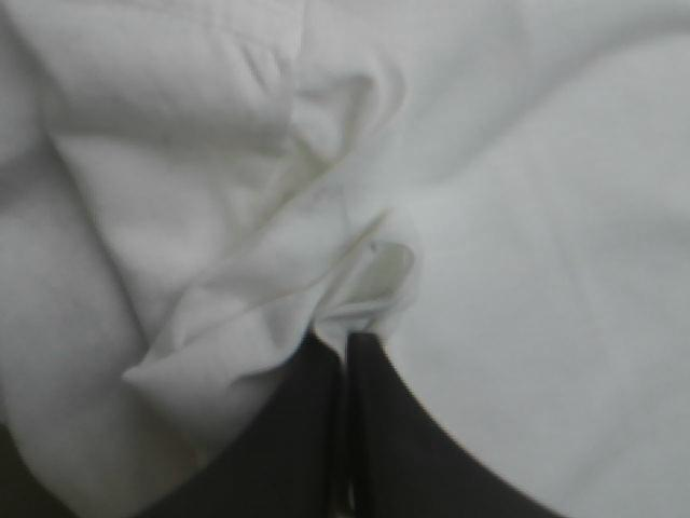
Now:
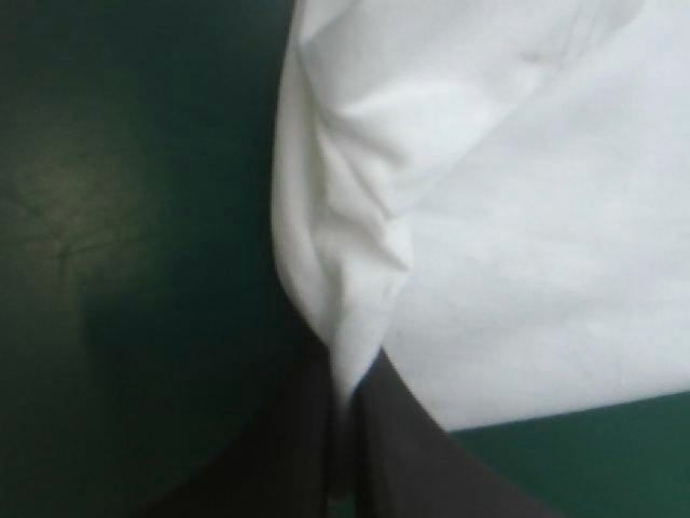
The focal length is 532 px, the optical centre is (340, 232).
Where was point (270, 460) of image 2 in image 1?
on the gripper
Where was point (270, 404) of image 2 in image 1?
on the gripper
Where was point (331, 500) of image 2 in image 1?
on the gripper
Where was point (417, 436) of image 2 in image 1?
on the gripper
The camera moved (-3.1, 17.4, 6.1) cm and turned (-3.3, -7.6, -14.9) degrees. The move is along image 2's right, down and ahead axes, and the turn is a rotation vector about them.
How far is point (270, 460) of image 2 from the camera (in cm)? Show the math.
In image 1: it moves with the camera, so can't triangulate
Depth: about 7.1 cm
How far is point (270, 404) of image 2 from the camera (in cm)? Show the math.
In image 1: it moves with the camera, so can't triangulate
Depth: about 8.7 cm
